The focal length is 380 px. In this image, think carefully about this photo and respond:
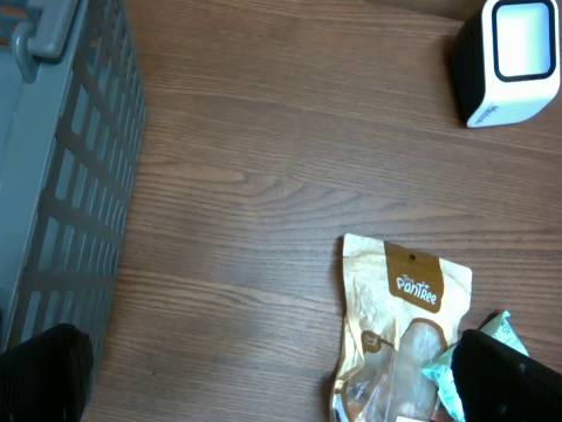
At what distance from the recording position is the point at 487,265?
436 mm

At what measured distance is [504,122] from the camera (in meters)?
0.465

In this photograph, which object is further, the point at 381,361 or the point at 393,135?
the point at 393,135

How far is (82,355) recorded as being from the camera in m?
0.095

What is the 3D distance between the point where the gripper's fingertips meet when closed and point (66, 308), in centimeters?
17.1

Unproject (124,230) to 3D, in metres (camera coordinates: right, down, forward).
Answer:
(-0.157, 0.019, 0.376)

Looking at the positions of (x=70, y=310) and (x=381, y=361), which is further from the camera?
(x=381, y=361)

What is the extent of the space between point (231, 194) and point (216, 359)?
0.172 meters

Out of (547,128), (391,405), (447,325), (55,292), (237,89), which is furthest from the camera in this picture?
(547,128)

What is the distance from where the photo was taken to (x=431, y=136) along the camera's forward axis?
1.511 ft

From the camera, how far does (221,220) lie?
0.408 metres

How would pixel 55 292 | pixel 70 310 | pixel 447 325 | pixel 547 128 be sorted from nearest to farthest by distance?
pixel 55 292 < pixel 70 310 < pixel 447 325 < pixel 547 128

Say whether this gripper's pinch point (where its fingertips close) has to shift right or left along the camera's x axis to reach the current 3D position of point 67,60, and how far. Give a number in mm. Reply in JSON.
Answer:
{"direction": "left", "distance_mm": 84}

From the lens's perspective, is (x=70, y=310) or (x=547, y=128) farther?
(x=547, y=128)

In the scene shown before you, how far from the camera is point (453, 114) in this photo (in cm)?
47.0

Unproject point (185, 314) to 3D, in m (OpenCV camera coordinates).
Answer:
(-0.097, 0.105, 0.383)

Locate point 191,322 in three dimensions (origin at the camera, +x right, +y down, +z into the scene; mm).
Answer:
(-91, 113, 383)

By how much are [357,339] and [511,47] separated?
34.6 cm

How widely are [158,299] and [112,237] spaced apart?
0.096m

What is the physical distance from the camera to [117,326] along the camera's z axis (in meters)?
0.372

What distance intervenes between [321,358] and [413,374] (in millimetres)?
92

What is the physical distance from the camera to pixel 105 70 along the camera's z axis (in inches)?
9.28

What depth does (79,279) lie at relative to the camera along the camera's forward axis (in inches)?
9.19

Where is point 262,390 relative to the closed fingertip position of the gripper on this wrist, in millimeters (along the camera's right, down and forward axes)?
(-14, 146, 284)

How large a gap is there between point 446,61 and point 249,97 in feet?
0.838

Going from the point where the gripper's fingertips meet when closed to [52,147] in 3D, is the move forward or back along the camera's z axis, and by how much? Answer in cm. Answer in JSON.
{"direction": "forward", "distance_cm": 5.1}

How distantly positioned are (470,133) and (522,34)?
0.113m
